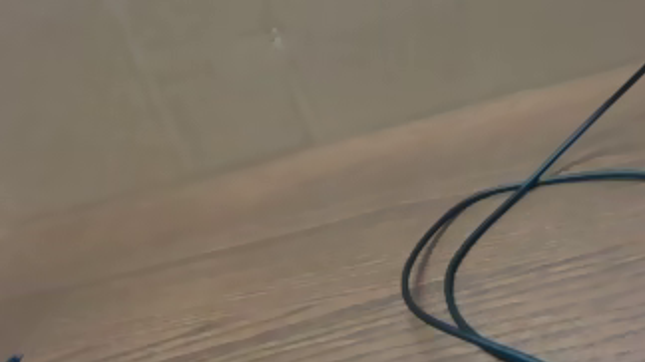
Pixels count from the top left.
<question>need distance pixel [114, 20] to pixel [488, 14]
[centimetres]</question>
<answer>Just about 35.7 centimetres.</answer>
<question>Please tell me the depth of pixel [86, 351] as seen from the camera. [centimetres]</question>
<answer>About 47.6 centimetres.</answer>
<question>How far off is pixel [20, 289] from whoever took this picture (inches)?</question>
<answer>It's about 23.8 inches away.</answer>
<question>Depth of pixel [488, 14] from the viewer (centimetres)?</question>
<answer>Pixel [488, 14] sits about 57.2 centimetres away.</answer>
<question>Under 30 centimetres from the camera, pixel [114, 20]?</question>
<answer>Nope.</answer>
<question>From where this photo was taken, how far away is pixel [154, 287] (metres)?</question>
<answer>0.523 metres.</answer>
